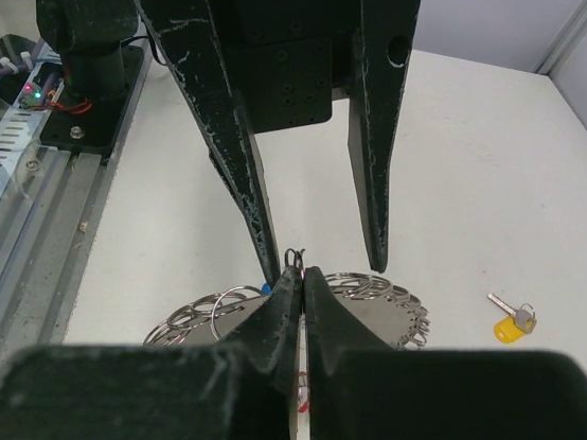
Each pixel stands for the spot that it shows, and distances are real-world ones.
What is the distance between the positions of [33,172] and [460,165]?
1.641ft

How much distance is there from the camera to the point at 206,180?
0.45 meters

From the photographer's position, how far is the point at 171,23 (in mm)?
121

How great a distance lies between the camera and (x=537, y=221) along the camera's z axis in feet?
1.67

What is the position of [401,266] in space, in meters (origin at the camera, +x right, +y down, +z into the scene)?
(0.111, 0.048, 0.423)

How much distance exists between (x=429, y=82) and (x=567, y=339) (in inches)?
17.29

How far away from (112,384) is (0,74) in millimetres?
580

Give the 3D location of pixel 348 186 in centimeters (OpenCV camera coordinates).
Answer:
(6.4, -4.0, 48.1)

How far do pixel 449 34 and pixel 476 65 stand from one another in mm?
82

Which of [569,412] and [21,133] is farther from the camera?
[21,133]

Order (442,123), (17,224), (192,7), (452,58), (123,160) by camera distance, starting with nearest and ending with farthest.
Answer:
1. (192,7)
2. (17,224)
3. (123,160)
4. (442,123)
5. (452,58)

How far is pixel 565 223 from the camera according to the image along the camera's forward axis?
51.5cm

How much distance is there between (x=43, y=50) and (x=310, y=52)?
0.52m

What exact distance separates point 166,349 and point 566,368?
33 mm

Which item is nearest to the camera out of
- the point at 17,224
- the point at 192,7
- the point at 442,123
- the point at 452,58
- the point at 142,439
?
the point at 142,439

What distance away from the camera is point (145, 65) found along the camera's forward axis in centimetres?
54.8

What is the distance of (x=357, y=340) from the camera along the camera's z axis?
0.266 feet

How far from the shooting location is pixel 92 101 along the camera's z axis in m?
0.47

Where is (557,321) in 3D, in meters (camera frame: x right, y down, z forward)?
(0.276, 0.106, 0.416)

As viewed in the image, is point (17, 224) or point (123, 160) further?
point (123, 160)

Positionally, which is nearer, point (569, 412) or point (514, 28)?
point (569, 412)

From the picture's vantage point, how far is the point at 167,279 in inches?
14.38

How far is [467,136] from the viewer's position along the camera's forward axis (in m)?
0.59
